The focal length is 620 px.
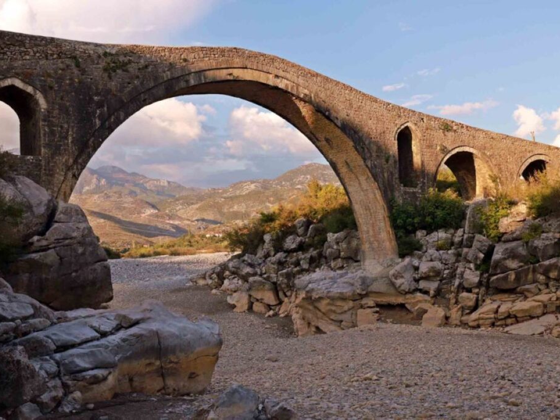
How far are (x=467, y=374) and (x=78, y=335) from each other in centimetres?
580

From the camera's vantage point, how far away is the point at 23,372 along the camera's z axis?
595 cm

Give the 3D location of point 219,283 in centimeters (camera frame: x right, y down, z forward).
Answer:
(-243, 293, 2458)

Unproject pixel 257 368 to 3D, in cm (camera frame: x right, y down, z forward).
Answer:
(-42, 300, 1166)

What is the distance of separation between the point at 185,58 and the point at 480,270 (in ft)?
30.6

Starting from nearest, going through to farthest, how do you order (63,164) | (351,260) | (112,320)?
(112,320) → (63,164) → (351,260)

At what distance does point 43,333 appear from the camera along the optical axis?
6.73 m

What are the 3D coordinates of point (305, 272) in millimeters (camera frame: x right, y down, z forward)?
(847, 2057, 20201)

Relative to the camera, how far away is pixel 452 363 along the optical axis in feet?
34.1

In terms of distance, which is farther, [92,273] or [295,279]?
[295,279]

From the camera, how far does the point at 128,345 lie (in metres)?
6.98

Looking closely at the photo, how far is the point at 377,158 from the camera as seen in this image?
18682mm

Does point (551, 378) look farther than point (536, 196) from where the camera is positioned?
No

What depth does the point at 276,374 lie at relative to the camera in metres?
10.2

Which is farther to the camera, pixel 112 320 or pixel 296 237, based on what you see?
pixel 296 237

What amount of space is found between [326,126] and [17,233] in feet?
33.3

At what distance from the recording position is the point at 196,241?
165 ft

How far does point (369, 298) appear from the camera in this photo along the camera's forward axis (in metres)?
17.6

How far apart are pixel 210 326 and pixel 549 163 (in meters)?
19.5

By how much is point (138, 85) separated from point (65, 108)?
1.77 metres

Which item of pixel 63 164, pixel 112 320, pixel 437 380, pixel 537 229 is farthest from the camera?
pixel 537 229

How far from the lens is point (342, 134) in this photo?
58.6 feet

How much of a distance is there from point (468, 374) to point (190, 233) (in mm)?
45832
